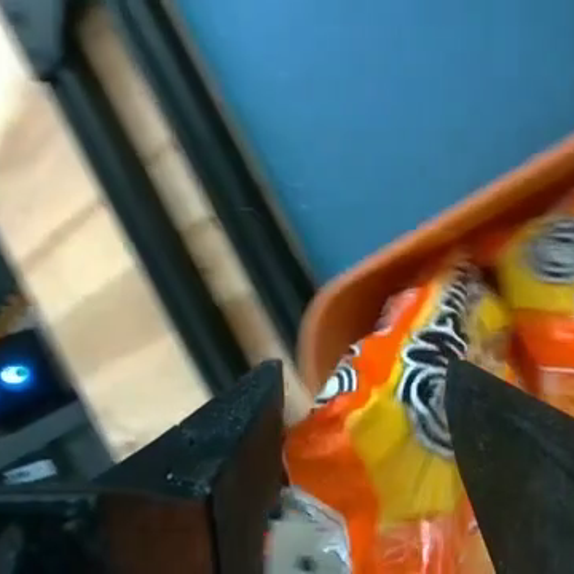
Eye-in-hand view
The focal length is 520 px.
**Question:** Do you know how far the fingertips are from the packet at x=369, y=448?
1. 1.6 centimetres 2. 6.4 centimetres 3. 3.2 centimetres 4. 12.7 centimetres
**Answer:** 1.

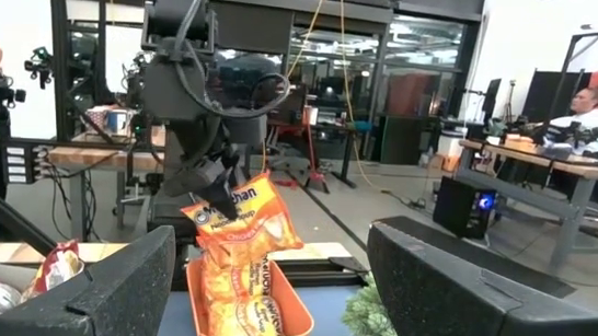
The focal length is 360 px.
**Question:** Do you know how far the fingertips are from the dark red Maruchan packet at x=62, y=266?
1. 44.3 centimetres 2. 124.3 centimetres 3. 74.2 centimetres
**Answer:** 1.

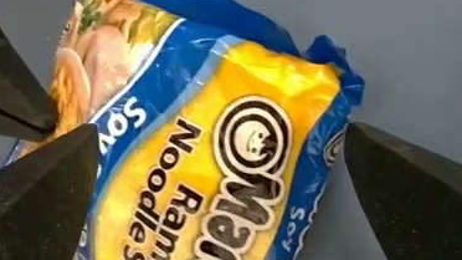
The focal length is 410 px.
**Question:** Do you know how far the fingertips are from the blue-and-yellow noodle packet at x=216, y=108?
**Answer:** 1.1 centimetres.

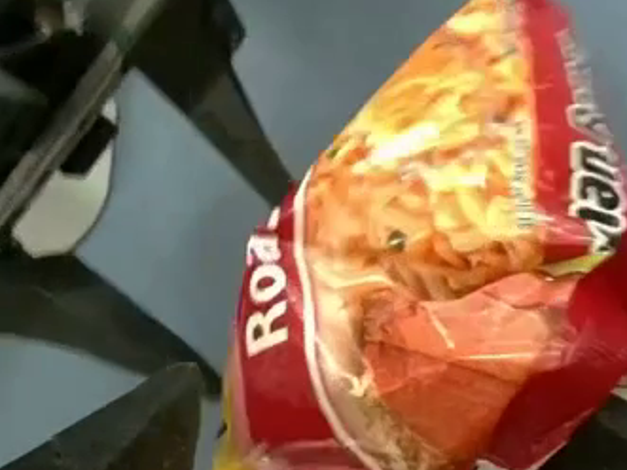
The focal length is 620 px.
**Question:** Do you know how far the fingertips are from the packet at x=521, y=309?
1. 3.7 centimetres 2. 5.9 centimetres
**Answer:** 1.

